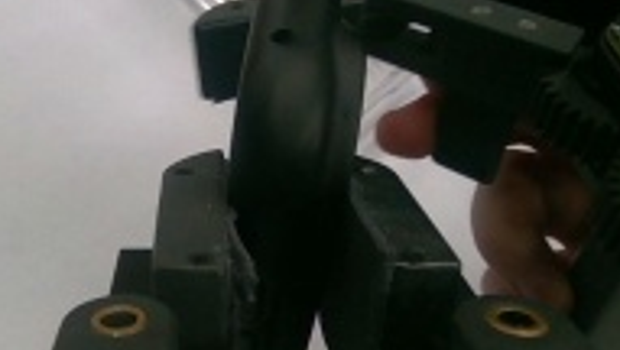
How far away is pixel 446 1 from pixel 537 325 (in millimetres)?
114

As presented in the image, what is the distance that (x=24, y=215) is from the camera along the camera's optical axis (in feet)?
0.792

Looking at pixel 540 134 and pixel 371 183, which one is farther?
pixel 540 134

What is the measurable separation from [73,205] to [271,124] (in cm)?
18.7

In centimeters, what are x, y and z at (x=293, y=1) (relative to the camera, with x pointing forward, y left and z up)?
(9.8, 0.3, 2.4)

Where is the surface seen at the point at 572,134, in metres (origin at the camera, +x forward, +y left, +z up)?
(0.156, -0.053, 0.008)

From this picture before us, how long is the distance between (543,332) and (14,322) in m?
0.194

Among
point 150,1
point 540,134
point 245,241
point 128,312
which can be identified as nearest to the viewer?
point 128,312

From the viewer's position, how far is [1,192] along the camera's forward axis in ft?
0.790

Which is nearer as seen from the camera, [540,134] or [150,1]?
[540,134]

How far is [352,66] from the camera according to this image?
98 mm

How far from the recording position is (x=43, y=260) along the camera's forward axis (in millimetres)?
237

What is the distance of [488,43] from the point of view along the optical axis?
0.167 metres

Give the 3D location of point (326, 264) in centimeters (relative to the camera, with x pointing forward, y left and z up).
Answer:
(9.6, -0.2, -1.2)

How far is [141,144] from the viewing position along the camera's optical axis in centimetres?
28.7

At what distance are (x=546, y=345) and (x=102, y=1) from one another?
288mm

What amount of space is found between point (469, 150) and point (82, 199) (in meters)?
0.146

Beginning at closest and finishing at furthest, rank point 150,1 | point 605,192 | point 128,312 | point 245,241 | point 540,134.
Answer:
point 128,312 < point 245,241 < point 605,192 < point 540,134 < point 150,1

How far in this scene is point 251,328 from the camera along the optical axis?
0.095 m

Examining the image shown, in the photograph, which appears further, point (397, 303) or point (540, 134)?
point (540, 134)

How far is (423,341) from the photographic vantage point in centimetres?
8.1

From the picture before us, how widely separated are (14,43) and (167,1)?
3.34 inches

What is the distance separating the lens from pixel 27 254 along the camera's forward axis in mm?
235
